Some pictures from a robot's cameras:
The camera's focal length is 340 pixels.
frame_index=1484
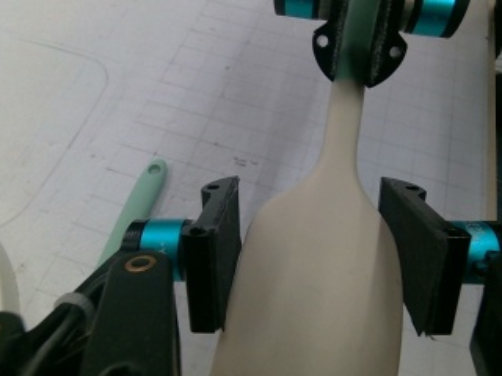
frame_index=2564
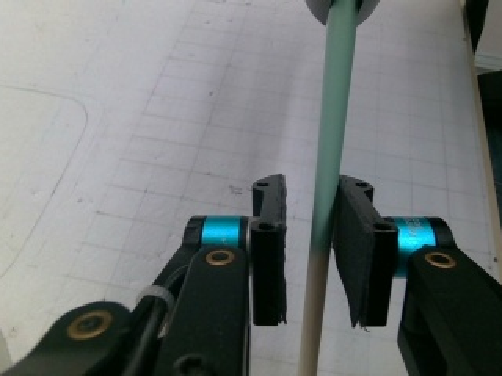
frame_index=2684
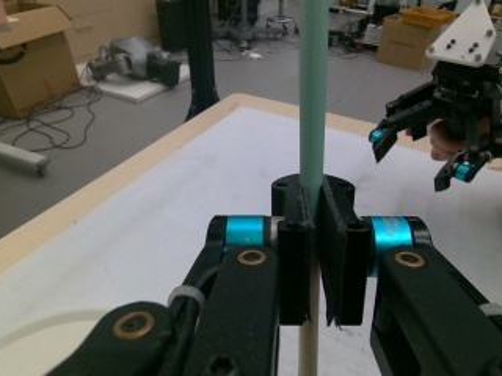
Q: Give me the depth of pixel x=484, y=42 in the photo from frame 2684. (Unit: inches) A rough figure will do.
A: Seen from the camera, pixel x=484, y=42 in the photo from frame 2684 lies at a depth of 12 in.
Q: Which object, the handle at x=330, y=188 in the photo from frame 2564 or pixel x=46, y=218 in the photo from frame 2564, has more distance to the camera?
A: Looking at the handle at x=330, y=188 in the photo from frame 2564 and pixel x=46, y=218 in the photo from frame 2564, the one further back is pixel x=46, y=218 in the photo from frame 2564.
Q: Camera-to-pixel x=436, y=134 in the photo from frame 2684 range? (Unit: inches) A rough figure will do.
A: In camera coordinates, pixel x=436, y=134 in the photo from frame 2684 has a depth of 15 in.
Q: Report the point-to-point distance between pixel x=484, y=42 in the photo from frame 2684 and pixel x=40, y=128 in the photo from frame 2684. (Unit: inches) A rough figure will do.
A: The Euclidean distance from pixel x=484, y=42 in the photo from frame 2684 to pixel x=40, y=128 in the photo from frame 2684 measures 84 in.
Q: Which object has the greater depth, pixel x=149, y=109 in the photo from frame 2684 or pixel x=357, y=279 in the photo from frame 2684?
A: Of the two, pixel x=149, y=109 in the photo from frame 2684 and pixel x=357, y=279 in the photo from frame 2684, the farther is pixel x=149, y=109 in the photo from frame 2684.
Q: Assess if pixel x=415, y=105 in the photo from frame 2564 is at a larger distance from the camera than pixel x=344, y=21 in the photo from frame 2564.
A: yes
